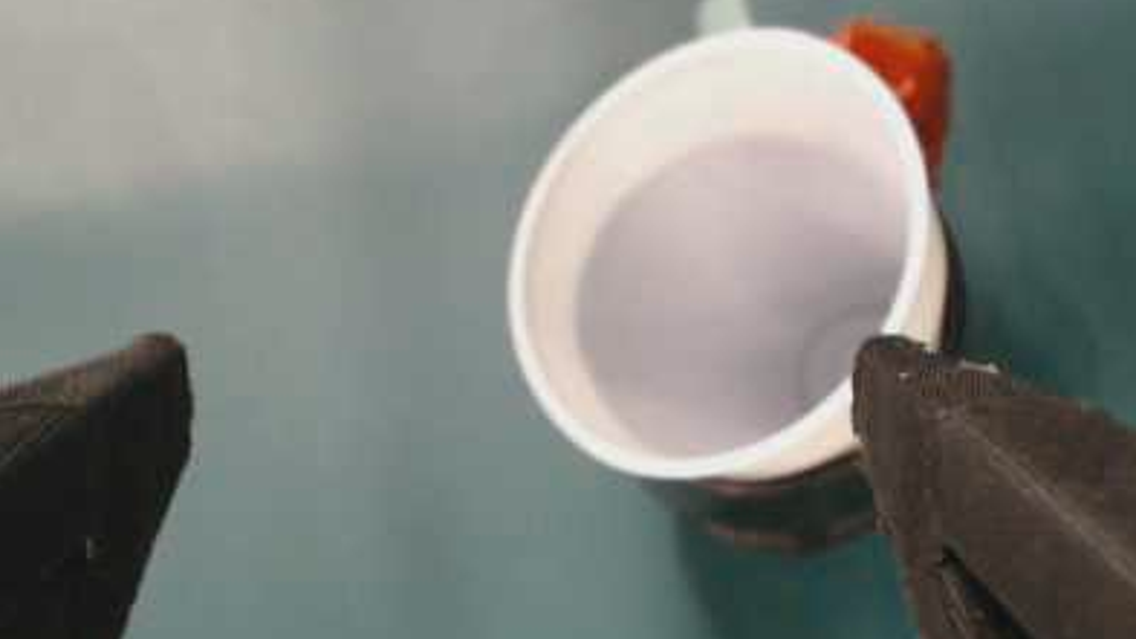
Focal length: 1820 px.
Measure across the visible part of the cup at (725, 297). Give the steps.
Real span: about 8.2 cm
Endpoints: (642, 479), (841, 48)
Span in pixels = sqrt((841 - 642)^2 + (479 - 48)^2) = 475 px
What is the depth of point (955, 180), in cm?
40.3
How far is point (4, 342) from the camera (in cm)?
43.3
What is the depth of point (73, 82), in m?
0.454
